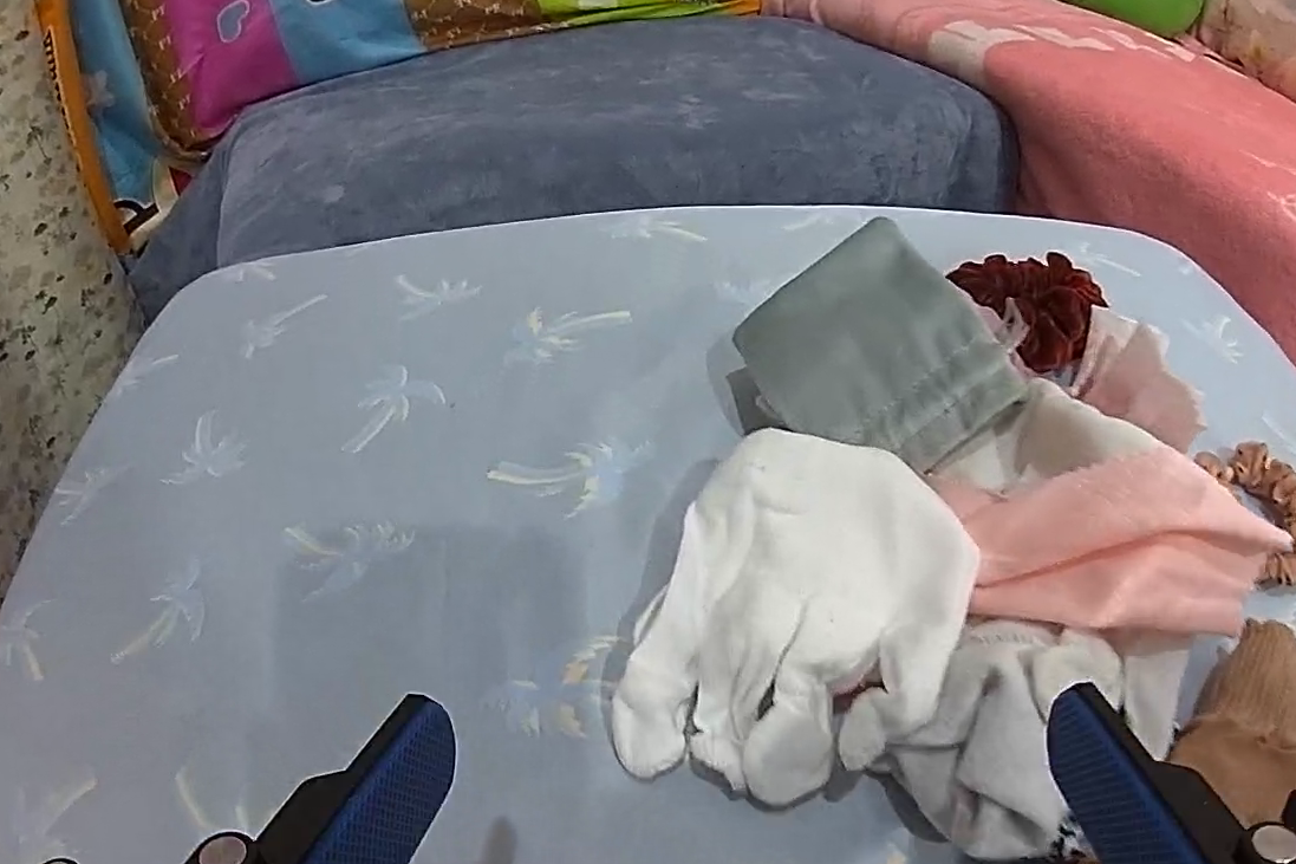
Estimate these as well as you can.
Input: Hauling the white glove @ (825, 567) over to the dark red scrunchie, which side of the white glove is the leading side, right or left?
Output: right
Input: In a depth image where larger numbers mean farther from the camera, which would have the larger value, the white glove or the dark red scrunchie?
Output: the dark red scrunchie
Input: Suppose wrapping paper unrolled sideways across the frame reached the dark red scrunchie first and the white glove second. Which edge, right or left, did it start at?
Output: right
